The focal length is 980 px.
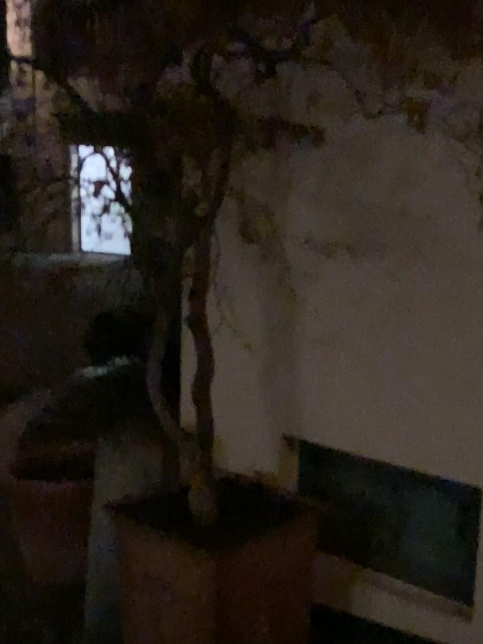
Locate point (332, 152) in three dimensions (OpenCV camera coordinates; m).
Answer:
(0.28, -0.52, 3.05)

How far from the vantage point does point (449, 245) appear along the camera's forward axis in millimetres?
2828

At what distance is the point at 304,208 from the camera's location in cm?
313

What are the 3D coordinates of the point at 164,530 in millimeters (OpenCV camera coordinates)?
(-220, 595, 2783)

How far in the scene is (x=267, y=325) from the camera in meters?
3.24

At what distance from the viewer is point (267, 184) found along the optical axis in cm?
316

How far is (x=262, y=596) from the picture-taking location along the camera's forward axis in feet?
9.18

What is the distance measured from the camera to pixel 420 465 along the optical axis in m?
2.95

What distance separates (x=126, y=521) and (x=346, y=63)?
152cm

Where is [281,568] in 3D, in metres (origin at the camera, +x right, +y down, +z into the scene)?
(0.12, 0.72, 2.85)

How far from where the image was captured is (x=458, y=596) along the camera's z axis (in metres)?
2.97

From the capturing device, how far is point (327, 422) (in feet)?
10.5

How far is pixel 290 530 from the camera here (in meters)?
2.86
